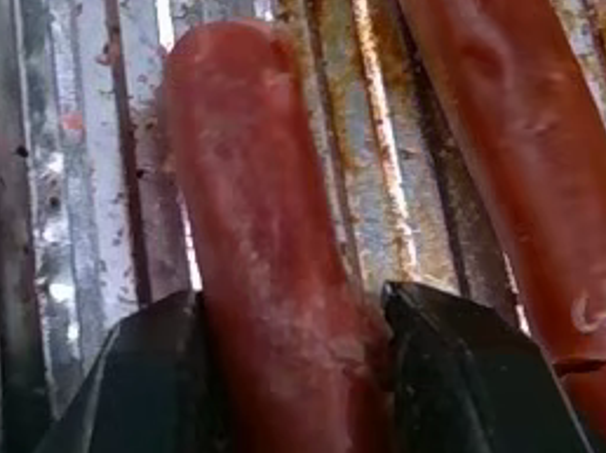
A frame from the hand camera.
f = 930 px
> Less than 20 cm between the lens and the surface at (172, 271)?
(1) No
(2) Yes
(2) Yes
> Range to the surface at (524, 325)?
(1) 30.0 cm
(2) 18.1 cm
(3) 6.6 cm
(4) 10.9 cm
(4) 10.9 cm
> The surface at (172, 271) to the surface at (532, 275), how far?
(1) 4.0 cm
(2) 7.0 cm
(1) 4.0 cm
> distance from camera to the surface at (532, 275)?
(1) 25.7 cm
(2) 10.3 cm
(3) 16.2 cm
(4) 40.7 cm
(2) 10.3 cm
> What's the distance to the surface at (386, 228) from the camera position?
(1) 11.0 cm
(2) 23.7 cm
(1) 11.0 cm
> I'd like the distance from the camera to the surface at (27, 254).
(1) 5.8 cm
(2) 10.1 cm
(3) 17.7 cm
(2) 10.1 cm
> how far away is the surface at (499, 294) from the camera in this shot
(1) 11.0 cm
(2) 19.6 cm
(1) 11.0 cm
